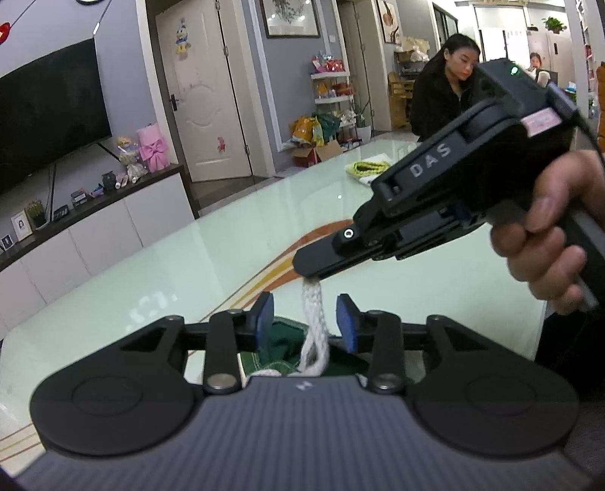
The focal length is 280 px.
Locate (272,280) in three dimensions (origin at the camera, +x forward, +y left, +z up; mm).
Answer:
(392, 46, -63)

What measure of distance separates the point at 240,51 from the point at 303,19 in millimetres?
813

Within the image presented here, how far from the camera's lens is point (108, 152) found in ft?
4.858

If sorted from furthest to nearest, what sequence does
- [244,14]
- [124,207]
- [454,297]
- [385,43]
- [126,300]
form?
[385,43]
[244,14]
[124,207]
[126,300]
[454,297]

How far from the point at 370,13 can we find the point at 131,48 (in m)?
2.982

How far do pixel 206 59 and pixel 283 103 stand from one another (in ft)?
3.009

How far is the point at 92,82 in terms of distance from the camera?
1.171 metres

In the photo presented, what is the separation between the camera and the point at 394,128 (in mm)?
3586

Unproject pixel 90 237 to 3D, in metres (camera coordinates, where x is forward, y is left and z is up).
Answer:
(1.286, 1.245, -0.010)

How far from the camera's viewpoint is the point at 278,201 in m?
0.643

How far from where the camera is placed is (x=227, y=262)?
0.453 meters

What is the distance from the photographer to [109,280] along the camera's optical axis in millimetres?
459

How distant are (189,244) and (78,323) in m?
0.276

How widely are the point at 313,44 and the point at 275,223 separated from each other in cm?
270.3

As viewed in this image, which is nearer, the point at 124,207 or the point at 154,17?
the point at 124,207

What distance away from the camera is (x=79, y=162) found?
1.373 meters

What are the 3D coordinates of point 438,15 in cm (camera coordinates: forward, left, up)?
(291.9, -202.5, 336.5)

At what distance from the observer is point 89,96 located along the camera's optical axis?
119.8 cm

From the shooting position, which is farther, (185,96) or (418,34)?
(418,34)

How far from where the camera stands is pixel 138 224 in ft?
4.818

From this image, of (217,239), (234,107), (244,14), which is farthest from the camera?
(234,107)

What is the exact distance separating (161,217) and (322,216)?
135.9 centimetres

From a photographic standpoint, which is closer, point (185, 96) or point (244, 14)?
point (244, 14)
